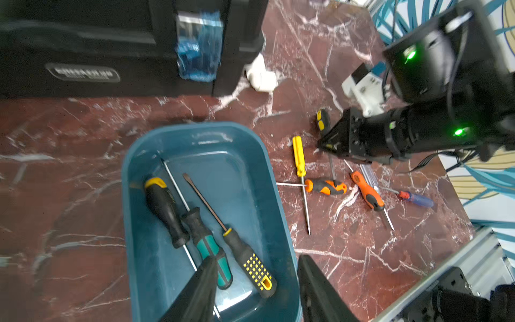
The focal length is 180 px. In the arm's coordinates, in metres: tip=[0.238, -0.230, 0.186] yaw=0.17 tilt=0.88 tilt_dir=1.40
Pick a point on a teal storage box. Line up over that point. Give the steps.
Teal storage box: pixel (195, 131)
Going straight down, the gripper lands at: (213, 243)
Gap right in the picture ~ -0.037 m
Gap up in the picture ~ 0.124 m
Picture right, in the arm's axes = (cos(yaw), sin(yaw)) = (cos(0.17), sin(0.17)) = (0.986, 0.169)
Picture up, in the arm's axes = (-sin(yaw), cos(yaw)) = (-0.169, 0.986)
Move = gap right * picture right + gap up * picture up = -0.037 * (0.986, 0.169) + 0.124 * (-0.169, 0.986) = (-0.057, 0.116) m
Goal = tip + move = (0.238, -0.230) + (-0.057, 0.116) = (0.181, -0.114) m
Distance to move = sqrt((-0.057)**2 + 0.116**2) = 0.129 m
Lined up to begin with (within 0.02 m)? 0.129 >= 0.02, so no
